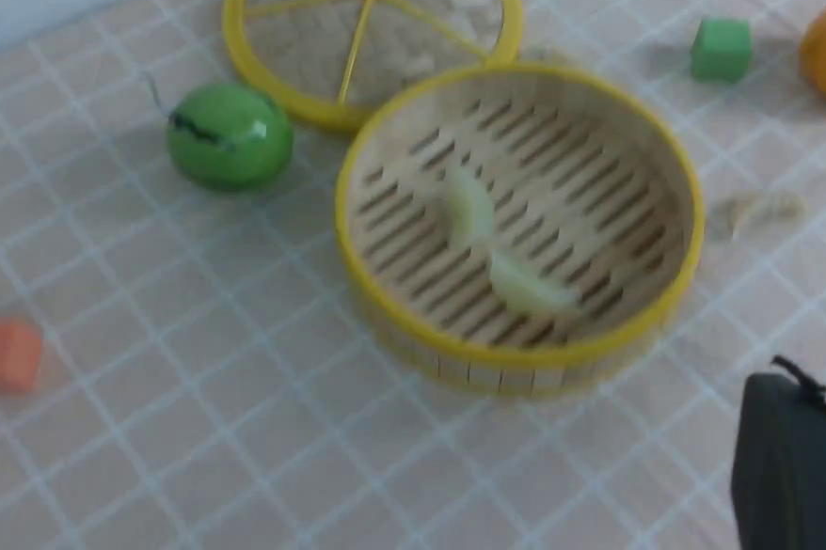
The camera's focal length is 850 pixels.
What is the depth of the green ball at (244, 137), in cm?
51.3
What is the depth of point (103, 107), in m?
0.616
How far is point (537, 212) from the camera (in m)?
0.541
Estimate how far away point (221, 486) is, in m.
0.481
